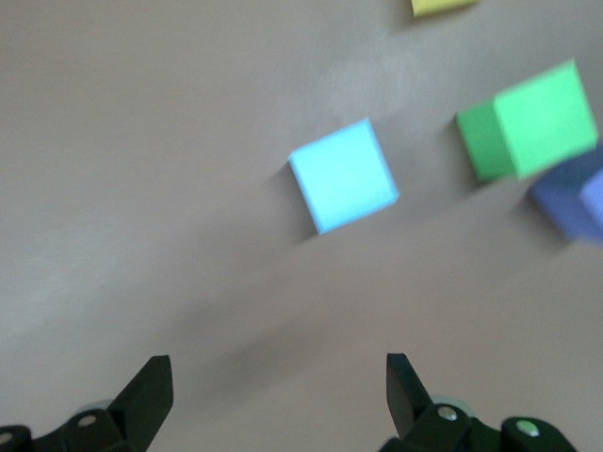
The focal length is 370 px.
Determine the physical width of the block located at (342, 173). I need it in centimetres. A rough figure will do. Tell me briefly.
Roughly 6 cm.
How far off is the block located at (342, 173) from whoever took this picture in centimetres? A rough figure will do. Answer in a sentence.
The depth is 25 cm.
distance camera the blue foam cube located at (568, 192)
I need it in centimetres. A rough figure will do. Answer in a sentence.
The camera is 28 cm from the blue foam cube located at (568, 192).
